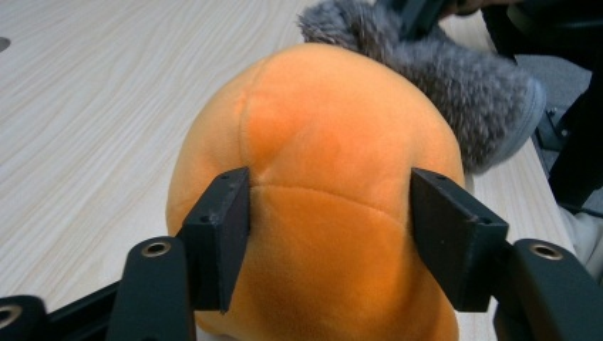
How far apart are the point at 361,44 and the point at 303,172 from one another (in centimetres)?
9.1

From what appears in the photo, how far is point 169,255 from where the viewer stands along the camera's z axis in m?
0.062

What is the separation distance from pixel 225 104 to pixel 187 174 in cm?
2.7

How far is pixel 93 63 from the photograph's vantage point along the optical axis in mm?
298

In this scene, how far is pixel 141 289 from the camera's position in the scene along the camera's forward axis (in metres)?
0.053

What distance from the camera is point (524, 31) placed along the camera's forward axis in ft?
0.971

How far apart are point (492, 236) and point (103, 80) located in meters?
0.323

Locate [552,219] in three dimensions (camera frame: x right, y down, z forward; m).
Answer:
(0.155, 0.030, 0.189)

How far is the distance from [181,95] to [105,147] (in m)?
0.073

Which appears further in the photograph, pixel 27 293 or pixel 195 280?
pixel 27 293

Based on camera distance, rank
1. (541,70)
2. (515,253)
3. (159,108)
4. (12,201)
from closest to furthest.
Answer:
1. (515,253)
2. (12,201)
3. (159,108)
4. (541,70)

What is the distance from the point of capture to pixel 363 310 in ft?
0.277

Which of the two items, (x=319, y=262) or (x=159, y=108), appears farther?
(x=159, y=108)

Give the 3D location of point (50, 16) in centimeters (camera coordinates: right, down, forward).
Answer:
(-29.6, -18.2, 36.2)

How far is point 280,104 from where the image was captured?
95 millimetres

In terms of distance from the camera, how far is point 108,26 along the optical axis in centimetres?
34.6

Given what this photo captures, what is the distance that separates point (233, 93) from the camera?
4.05 inches
